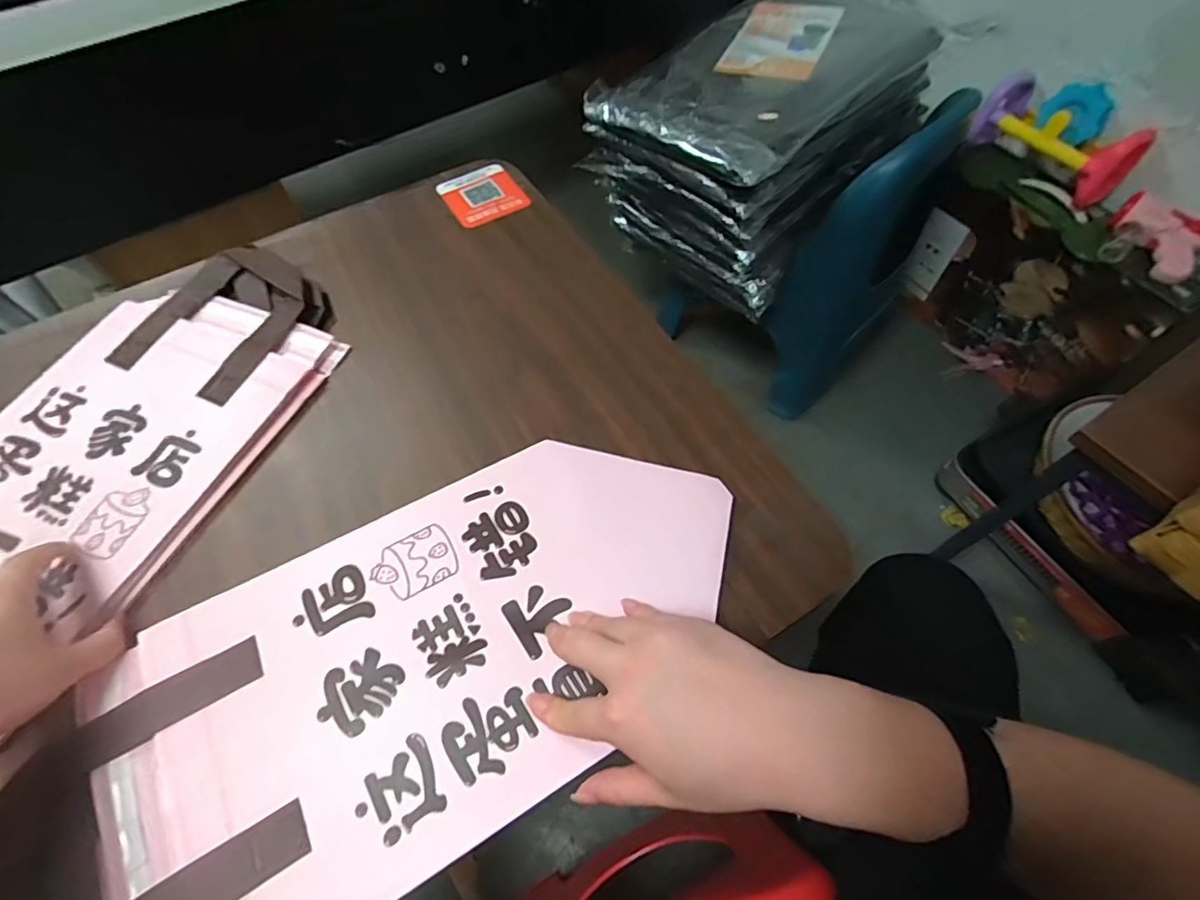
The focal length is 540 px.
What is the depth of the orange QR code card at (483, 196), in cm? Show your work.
Opposite edges: (447, 207), (516, 181)
Actual size ≈ 8.1 cm
Size in pixels = √((516 − 447)² + (207 − 181)²) = 74 px
Distance = focal length × actual size ÷ size in pixels = 540 × 8.1 ÷ 74 = 59.1 cm
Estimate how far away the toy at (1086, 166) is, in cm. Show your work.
Opposite edges: (989, 93), (1127, 175)
Actual size ≈ 26.2 cm
Size in pixels = √((1127 − 989)² + (175 − 93)²) = 161 px
Distance = focal length × actual size ÷ size in pixels = 540 × 26.2 ÷ 161 = 87.9 cm
